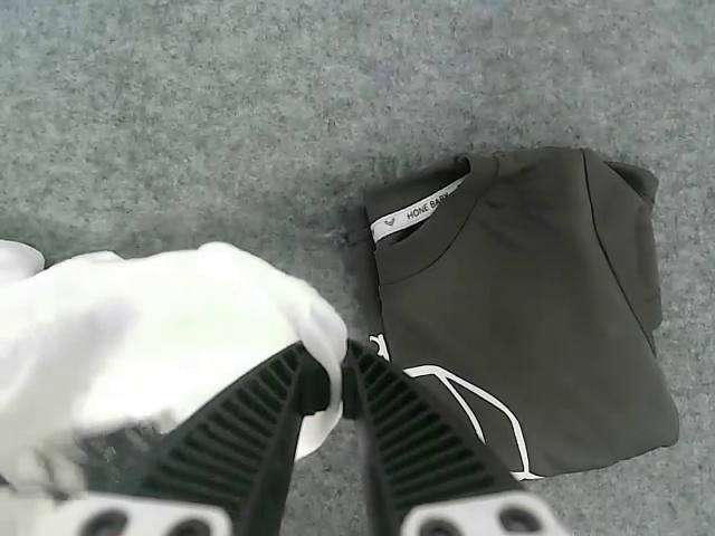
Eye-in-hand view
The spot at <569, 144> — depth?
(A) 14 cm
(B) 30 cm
(B)
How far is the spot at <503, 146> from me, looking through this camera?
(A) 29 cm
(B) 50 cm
(A)
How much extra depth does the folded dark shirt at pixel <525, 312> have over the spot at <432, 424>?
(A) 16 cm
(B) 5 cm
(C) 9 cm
(A)
